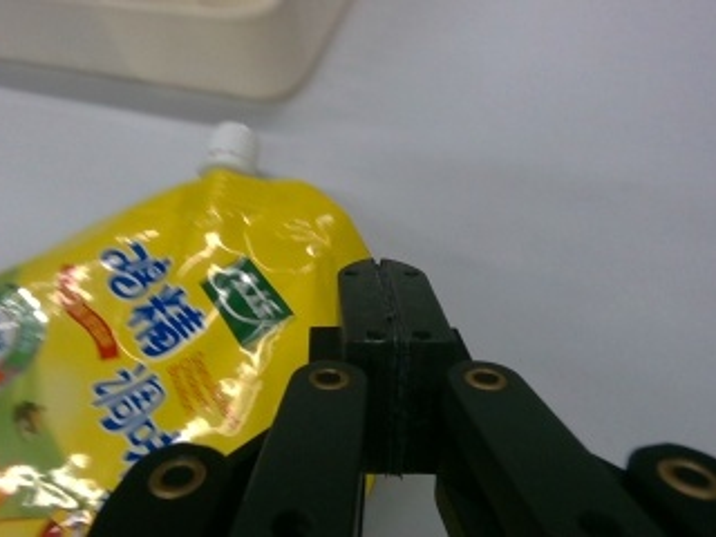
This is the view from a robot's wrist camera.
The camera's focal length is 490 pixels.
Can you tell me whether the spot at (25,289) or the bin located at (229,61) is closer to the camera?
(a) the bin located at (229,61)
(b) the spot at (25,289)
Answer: (b) the spot at (25,289)
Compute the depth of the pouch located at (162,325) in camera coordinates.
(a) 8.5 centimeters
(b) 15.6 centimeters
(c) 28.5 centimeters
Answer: (b) 15.6 centimeters
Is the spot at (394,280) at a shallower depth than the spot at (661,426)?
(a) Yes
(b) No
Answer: (a) Yes
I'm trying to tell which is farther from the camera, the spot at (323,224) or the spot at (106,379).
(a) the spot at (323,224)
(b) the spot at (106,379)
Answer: (a) the spot at (323,224)
